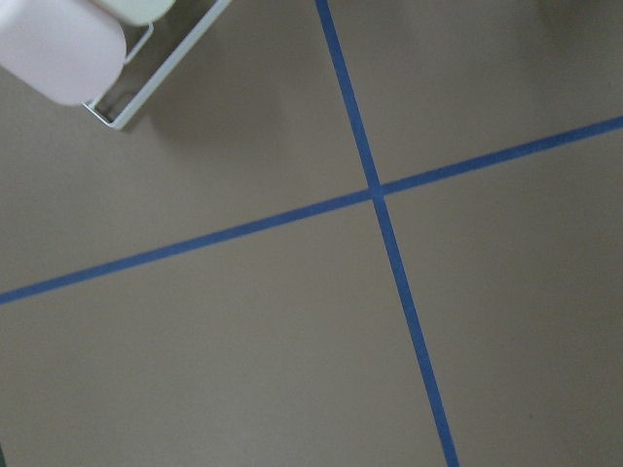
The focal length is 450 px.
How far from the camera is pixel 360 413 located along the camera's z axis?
39.0 cm

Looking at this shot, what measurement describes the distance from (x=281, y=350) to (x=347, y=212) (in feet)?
0.437

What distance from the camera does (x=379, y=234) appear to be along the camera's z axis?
1.264 ft

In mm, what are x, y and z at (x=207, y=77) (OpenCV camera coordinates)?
(-91, -139, 396)

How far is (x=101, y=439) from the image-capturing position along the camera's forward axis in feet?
1.353

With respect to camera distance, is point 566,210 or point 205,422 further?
point 205,422

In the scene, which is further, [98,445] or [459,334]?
[98,445]

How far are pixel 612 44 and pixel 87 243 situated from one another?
1.567 ft

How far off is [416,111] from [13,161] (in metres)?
0.366

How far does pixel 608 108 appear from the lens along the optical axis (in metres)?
0.365

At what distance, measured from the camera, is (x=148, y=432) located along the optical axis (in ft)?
1.340

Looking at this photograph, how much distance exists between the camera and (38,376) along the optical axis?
417 millimetres

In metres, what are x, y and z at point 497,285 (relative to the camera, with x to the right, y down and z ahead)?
(0.155, 0.041, 0.377)

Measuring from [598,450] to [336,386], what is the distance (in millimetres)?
222

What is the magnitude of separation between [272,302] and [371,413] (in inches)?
5.03

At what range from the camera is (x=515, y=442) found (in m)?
0.379

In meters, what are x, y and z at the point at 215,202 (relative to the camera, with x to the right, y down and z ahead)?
(-0.085, -0.029, 0.398)

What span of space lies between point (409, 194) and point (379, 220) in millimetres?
33

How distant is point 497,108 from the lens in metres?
0.374

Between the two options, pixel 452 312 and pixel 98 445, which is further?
pixel 98 445

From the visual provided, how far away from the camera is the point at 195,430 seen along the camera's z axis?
15.92 inches
